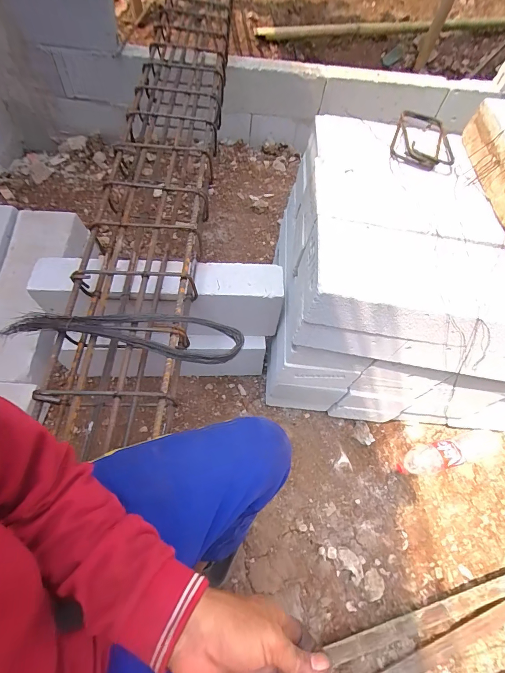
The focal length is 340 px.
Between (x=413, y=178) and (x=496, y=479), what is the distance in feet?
3.119

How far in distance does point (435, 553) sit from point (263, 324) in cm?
79.7

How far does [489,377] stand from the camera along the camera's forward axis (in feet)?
2.494

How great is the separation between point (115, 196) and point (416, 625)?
4.079 feet

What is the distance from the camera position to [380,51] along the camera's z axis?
1.641 meters

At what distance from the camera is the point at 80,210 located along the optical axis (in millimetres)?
1493

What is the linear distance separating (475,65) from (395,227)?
1.722m

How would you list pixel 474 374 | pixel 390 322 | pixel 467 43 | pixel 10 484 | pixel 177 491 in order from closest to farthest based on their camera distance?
pixel 10 484 < pixel 177 491 < pixel 390 322 < pixel 474 374 < pixel 467 43

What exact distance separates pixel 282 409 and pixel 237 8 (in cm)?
136.2

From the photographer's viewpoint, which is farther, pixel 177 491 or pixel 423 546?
pixel 423 546

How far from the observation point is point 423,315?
59.8 cm

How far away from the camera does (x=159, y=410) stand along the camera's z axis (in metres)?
0.603

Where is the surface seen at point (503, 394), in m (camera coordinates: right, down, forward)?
(0.641, 0.147, 0.872)

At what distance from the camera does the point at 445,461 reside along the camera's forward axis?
101.5 cm

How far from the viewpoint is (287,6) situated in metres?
1.396

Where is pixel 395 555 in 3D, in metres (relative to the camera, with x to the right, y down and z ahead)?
(0.393, 0.602, 0.945)

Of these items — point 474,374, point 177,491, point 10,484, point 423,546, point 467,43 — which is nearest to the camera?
point 10,484

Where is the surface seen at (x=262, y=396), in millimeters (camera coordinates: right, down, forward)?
(34, 196, 1129)

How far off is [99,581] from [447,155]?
981 mm

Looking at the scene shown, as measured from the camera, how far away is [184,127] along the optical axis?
37.97 inches

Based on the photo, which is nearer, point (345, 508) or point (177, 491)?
point (177, 491)

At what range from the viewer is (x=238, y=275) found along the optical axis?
2.707ft

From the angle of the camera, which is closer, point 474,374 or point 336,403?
point 474,374
